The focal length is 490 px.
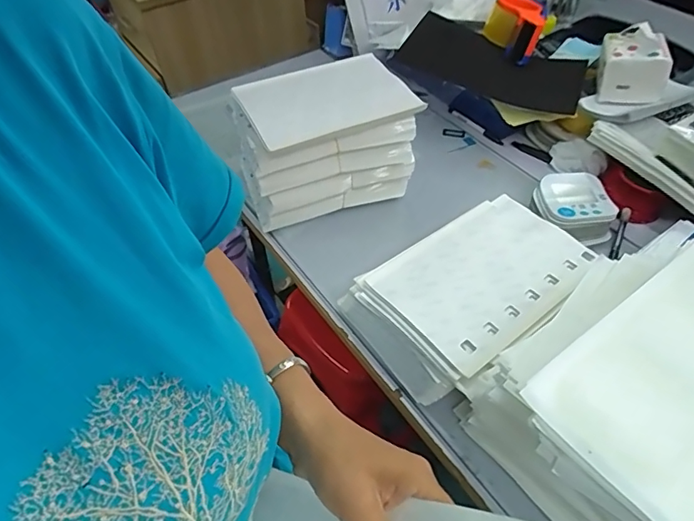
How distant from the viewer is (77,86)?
21.5 cm

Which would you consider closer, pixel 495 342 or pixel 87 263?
pixel 87 263

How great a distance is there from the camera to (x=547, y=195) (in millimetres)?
681

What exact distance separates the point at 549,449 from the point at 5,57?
393mm

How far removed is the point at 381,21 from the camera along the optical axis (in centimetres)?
91.0

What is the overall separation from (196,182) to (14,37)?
0.14m

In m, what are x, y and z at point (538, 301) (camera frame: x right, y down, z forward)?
(0.219, 0.047, 0.559)

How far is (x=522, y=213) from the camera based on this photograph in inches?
25.74

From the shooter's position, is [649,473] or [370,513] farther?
[649,473]

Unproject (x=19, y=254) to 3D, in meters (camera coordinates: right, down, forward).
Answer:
(-0.124, -0.002, 0.184)

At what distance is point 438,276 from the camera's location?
582 mm

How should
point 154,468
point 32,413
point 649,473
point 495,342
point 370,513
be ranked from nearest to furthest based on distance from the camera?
1. point 32,413
2. point 154,468
3. point 370,513
4. point 649,473
5. point 495,342

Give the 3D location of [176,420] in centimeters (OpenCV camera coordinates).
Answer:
(-7.8, 7.3, 22.4)

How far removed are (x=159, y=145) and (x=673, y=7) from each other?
3.371 feet

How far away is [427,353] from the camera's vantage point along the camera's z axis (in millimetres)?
534

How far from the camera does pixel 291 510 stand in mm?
327

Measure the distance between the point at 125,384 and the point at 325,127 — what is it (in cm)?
48.1

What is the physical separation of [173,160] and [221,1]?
1328 millimetres

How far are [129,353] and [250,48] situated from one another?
56.80 inches

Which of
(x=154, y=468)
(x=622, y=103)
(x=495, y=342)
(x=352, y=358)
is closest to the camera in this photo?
(x=154, y=468)

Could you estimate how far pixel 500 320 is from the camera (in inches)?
21.67

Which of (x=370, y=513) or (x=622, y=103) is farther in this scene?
(x=622, y=103)

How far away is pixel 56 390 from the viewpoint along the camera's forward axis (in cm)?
19.1
